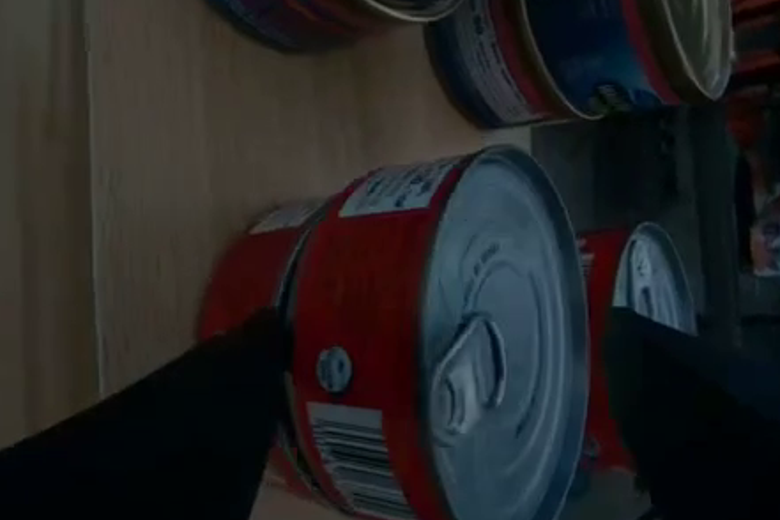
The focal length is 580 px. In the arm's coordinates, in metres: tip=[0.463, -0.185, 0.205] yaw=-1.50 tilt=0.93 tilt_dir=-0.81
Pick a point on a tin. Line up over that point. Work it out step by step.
Tin: at (439, 367)
Going straight down, the gripper lands at: (435, 328)
Error right in the picture: about 0.001 m
Error up in the picture: about -0.007 m
Picture right, in the arm's axes = (cos(yaw), sin(yaw)) = (cos(-1.50), sin(-1.50)) = (0.071, -0.997)
Picture up, in the arm's axes = (-sin(yaw), cos(yaw)) = (0.997, 0.071)
Move = error right * picture right + error up * picture up = 0.001 * (0.071, -0.997) + (-0.007) * (0.997, 0.071) = (-0.007, -0.001) m
Target = tip + move = (0.463, -0.185) + (-0.007, -0.001) = (0.456, -0.186) m
Length of the move = sqrt((-0.007)^2 + (-0.001)^2) = 0.007 m
Already lined up (within 0.02 m)? 0.007 < 0.02, so yes
